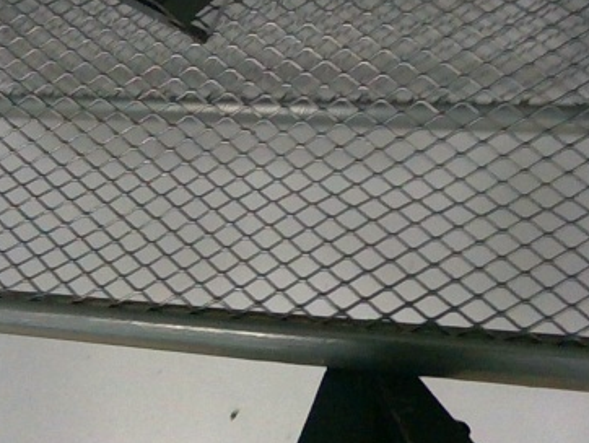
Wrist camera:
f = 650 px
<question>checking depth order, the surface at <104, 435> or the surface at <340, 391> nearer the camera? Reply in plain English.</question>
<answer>the surface at <340, 391></answer>
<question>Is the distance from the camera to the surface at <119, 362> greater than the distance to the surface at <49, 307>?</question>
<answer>Yes.</answer>
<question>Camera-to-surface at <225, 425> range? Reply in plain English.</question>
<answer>It's roughly 0.189m from the lens.</answer>
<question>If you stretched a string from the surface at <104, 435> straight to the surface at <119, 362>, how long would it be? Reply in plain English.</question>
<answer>It's about 0.022m.</answer>
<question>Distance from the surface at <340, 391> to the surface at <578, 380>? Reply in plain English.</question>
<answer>roughly 0.030m</answer>
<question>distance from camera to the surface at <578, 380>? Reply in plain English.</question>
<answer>Somewhere near 0.083m.</answer>
